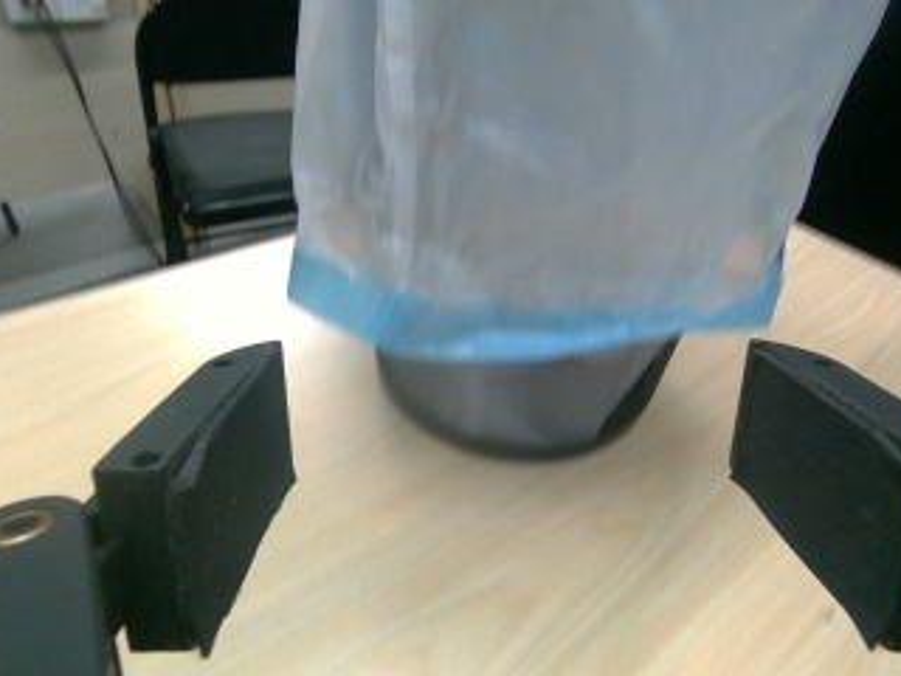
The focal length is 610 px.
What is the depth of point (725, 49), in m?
0.19
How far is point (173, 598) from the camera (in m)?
0.07
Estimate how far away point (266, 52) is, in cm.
94.7
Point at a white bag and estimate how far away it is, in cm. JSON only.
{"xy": [556, 147], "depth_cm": 21.5}
